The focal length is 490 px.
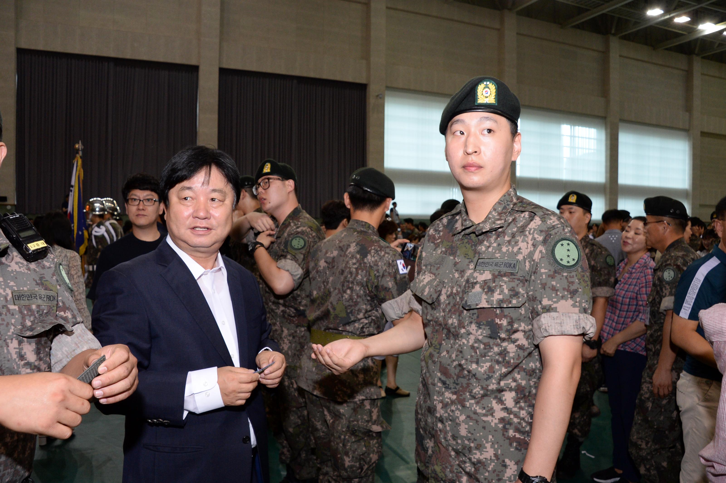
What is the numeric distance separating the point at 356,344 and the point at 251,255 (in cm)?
176

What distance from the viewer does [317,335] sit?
272cm

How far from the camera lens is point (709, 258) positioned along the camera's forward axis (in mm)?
2256

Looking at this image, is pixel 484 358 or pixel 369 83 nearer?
pixel 484 358

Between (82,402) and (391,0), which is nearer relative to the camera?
(82,402)

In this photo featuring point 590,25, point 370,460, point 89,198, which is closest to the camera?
point 370,460

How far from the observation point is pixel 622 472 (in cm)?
327

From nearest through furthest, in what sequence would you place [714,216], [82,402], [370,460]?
[82,402] → [370,460] → [714,216]

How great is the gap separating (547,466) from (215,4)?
13.0 m

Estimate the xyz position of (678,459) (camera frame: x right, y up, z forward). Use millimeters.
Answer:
(1875, -1297, 2902)

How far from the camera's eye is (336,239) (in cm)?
273

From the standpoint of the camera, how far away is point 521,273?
4.49 feet

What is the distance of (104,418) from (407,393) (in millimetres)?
2822

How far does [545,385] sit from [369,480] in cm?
164

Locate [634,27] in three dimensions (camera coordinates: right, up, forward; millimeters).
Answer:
(8836, 6949, 15867)

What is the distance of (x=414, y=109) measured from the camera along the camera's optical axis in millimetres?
14336

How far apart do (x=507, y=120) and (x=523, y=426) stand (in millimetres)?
897

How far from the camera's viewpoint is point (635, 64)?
56.1 ft

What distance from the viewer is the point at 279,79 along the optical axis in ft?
43.3

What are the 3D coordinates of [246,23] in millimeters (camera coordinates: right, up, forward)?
(-2975, 5560, 12445)

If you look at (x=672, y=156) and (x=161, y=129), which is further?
(x=672, y=156)

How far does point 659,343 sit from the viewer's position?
3.11 meters

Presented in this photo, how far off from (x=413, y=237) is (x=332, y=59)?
5708 mm
